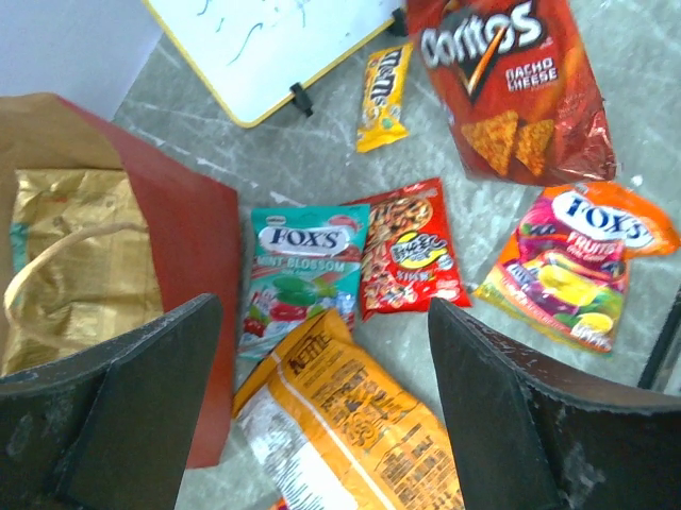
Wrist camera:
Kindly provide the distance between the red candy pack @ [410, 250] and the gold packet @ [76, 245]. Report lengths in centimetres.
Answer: Around 33.7 centimeters.
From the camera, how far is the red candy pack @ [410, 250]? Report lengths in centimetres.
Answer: Around 42.4 centimeters.
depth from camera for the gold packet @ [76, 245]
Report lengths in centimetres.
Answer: Around 41.5 centimeters.
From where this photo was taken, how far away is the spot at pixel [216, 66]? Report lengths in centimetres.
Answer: Around 47.4 centimeters.
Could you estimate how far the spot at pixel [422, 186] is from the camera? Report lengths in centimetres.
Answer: Around 45.2 centimeters.
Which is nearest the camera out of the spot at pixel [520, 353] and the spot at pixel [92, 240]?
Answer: The spot at pixel [520, 353].
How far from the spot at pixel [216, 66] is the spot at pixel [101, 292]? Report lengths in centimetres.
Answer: Around 27.9 centimeters.
